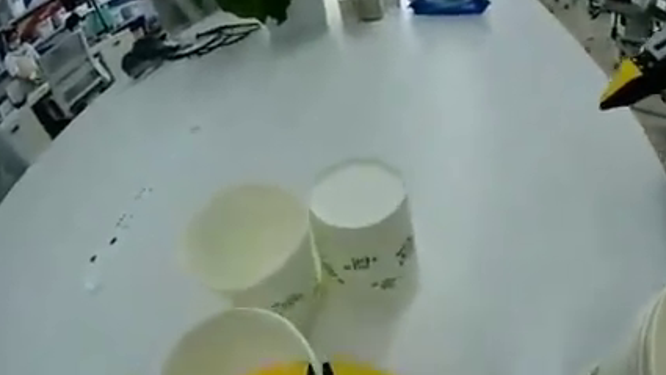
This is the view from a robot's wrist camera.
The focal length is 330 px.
1. The length of the cup at x=362, y=226 is what (metres)?
0.072 metres
